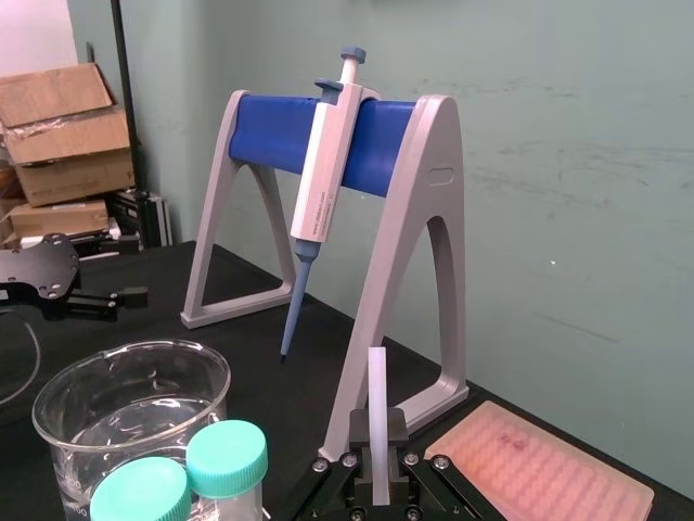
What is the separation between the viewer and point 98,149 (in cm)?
156.2

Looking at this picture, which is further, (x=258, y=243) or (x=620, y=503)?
(x=258, y=243)

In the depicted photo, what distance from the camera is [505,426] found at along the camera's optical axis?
1.007 ft

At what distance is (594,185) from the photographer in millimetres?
569

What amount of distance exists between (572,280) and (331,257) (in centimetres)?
53.1

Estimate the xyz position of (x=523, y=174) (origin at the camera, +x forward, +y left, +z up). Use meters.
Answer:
(0.635, -0.256, 0.139)

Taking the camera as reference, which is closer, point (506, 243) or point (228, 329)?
point (228, 329)

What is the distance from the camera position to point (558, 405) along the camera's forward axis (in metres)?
0.68

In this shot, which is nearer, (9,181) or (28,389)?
(28,389)

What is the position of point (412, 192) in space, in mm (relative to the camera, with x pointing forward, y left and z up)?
(277, -40, 48)

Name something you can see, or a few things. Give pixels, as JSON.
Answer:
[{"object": "rod", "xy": [376, 396]}]

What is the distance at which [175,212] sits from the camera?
1.64 m

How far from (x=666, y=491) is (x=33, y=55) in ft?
9.02

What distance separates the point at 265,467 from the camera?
18.7cm

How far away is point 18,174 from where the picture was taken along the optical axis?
1.49 meters

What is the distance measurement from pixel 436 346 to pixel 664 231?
0.42 m

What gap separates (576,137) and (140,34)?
154.9 cm

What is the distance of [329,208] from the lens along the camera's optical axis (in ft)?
1.07
